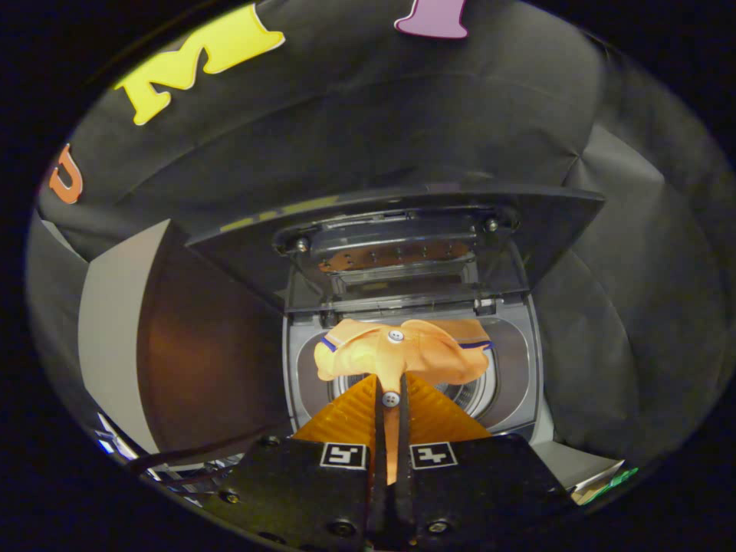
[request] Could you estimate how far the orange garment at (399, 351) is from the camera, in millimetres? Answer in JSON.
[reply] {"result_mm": 143}
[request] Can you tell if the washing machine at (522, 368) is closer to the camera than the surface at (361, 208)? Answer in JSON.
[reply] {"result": false}
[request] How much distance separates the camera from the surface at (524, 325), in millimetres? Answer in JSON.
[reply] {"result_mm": 306}
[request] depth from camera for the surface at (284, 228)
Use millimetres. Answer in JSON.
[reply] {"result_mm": 178}
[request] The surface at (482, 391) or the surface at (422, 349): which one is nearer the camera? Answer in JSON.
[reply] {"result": "surface at (422, 349)"}
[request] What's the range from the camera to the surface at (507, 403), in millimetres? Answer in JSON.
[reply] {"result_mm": 274}
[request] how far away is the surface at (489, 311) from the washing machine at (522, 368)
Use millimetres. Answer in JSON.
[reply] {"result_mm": 116}
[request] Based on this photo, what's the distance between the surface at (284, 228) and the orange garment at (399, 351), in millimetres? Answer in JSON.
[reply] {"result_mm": 130}
